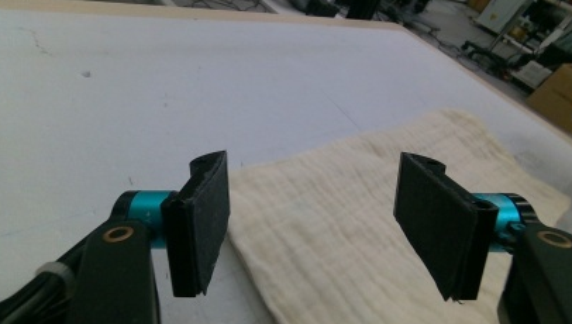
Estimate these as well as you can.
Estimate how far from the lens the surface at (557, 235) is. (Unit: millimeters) Roughly 64 millimeters from the viewpoint.
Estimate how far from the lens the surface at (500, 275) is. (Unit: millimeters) Roughly 201 millimeters from the viewpoint.
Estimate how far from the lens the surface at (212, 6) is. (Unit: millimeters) Roughly 1998 millimeters from the viewpoint.
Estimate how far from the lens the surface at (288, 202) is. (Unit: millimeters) Roughly 188 millimeters from the viewpoint.
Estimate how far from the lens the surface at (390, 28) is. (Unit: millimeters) Roughly 549 millimeters from the viewpoint.
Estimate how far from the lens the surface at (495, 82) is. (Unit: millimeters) Roughly 2746 millimeters from the viewpoint.
